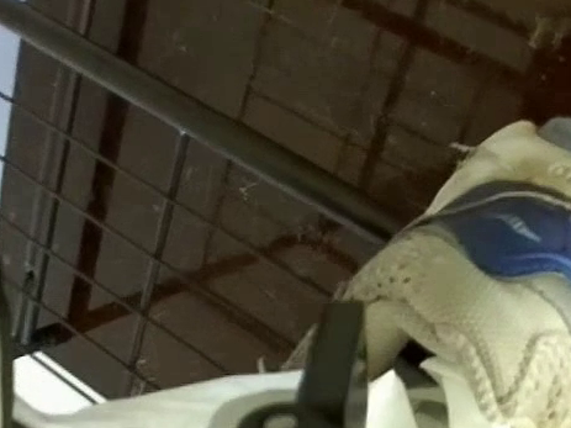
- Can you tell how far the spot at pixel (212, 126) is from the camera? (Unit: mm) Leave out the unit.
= 373
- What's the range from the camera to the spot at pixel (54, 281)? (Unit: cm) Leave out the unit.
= 69.2
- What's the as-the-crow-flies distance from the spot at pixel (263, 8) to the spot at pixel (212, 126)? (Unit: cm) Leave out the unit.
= 18.4
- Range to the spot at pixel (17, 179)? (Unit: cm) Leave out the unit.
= 69.7
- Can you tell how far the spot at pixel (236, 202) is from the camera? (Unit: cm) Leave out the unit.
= 58.3
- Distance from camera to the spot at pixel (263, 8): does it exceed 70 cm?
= Nope.
